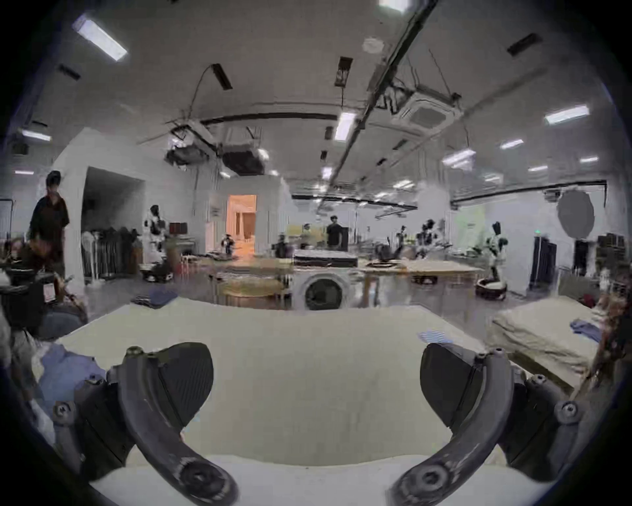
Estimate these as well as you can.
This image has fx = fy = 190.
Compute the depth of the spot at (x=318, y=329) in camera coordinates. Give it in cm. Close to 90 centimetres.
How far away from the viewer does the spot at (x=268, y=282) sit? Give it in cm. 222 centimetres.
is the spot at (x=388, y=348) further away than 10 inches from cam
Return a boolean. True
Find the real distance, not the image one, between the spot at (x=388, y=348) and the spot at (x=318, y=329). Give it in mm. Around 360 millimetres.
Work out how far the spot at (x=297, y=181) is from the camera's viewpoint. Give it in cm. Looks like 821 centimetres.
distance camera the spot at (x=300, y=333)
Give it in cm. Somewhere near 86 centimetres.
